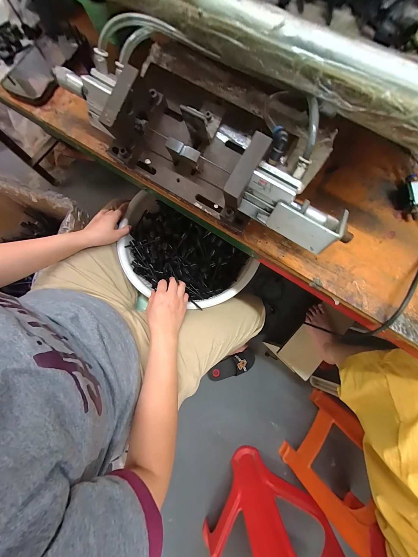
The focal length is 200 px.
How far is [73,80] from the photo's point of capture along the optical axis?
273 mm

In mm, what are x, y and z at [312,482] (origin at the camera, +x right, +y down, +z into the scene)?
(356, 699, 681)

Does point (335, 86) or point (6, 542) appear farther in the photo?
point (335, 86)

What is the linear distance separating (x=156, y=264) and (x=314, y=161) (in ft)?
1.20

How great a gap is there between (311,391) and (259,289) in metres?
0.52

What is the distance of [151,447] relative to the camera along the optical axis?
27.8 cm

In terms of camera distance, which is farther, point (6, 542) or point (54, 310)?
point (54, 310)

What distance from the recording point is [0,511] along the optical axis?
116mm

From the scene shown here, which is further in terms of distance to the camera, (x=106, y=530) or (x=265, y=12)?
(x=265, y=12)

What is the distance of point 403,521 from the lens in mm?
369

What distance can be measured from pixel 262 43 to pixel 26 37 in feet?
1.61

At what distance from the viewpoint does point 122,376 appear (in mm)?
313

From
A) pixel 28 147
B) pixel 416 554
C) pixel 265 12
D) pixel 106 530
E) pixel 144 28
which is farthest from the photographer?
pixel 28 147

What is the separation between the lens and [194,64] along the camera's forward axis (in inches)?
12.19

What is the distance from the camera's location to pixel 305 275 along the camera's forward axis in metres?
0.30

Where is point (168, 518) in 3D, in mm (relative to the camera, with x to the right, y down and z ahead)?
(-175, 1026, 848)

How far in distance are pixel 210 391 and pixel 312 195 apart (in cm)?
91.2

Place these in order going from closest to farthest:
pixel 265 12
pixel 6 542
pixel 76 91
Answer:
1. pixel 6 542
2. pixel 265 12
3. pixel 76 91

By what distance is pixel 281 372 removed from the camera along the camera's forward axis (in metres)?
0.94

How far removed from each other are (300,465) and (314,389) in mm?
302

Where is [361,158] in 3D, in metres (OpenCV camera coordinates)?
(0.248, -0.195, 0.323)

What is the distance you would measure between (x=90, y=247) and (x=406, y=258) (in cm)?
58.8

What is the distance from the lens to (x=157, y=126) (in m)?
0.29
